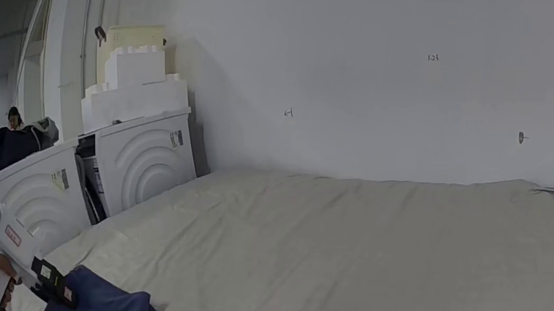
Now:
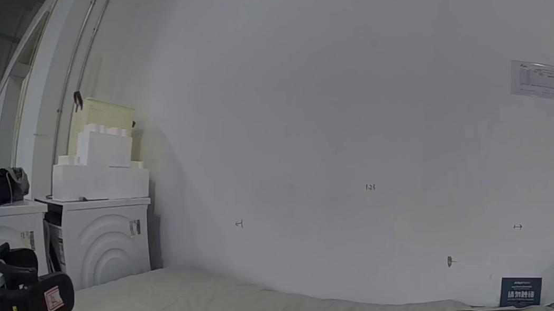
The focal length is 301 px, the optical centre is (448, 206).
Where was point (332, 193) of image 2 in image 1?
[390, 67]
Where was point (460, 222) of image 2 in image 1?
[532, 95]
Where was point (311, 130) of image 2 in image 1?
[363, 4]
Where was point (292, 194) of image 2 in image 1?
[345, 72]
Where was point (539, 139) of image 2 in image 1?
out of view
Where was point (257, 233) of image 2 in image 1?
[309, 119]
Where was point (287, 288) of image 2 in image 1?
[343, 173]
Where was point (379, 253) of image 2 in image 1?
[444, 129]
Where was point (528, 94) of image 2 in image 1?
out of view
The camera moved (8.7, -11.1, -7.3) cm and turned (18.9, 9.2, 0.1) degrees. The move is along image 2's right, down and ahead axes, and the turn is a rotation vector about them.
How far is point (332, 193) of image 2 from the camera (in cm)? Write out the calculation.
Same point in image 1: (390, 67)
Lens distortion: too large to triangulate
Depth by eye ~ 118.3 cm
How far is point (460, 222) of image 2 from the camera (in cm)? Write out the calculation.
Same point in image 1: (532, 95)
Lens distortion: too large to triangulate
Depth by eye ~ 120.8 cm
